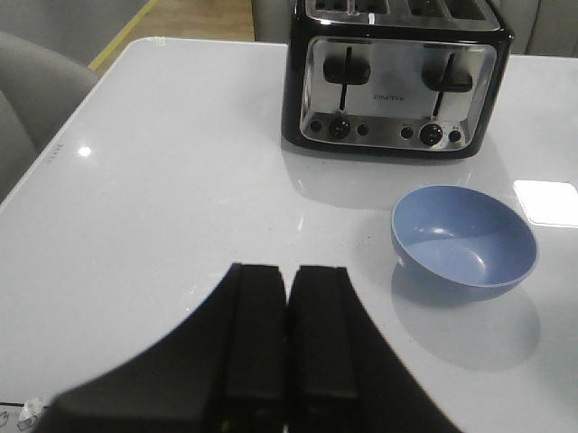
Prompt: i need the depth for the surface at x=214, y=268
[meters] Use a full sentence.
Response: The depth of the surface at x=214, y=268 is 0.453 m.

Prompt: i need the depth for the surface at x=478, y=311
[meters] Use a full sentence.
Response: The depth of the surface at x=478, y=311 is 0.425 m.

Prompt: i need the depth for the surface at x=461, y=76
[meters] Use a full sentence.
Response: The depth of the surface at x=461, y=76 is 0.513 m.

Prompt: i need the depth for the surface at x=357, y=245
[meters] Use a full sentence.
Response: The depth of the surface at x=357, y=245 is 0.483 m.

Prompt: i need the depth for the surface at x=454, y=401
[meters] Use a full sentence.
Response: The depth of the surface at x=454, y=401 is 0.358 m.

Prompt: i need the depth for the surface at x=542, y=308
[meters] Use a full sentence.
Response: The depth of the surface at x=542, y=308 is 0.430 m.

